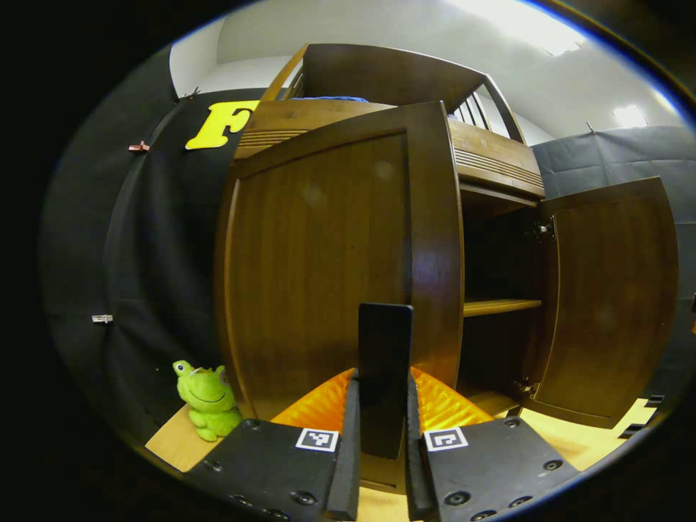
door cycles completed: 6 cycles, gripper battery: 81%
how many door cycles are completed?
6 cycles
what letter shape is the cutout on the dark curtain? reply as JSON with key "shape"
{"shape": "F"}
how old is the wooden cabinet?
Can't tell the cabinet's age from a photo.
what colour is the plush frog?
The plush frog is green.
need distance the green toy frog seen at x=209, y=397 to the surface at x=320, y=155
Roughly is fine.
approx 50 cm
